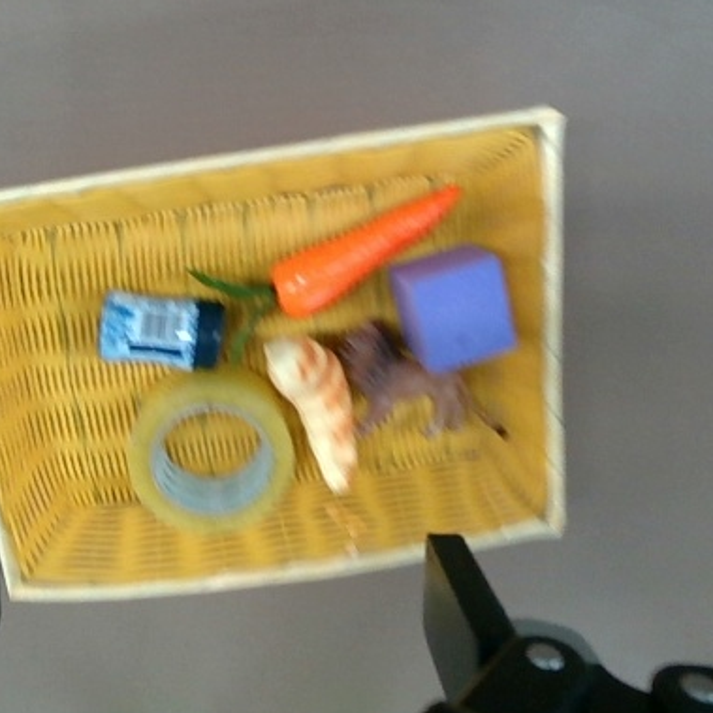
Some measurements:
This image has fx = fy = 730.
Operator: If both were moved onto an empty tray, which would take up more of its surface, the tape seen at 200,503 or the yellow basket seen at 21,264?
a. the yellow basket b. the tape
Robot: a
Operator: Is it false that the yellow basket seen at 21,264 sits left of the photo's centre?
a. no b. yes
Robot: a
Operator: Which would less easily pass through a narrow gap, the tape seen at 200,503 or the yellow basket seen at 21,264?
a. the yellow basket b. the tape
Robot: a
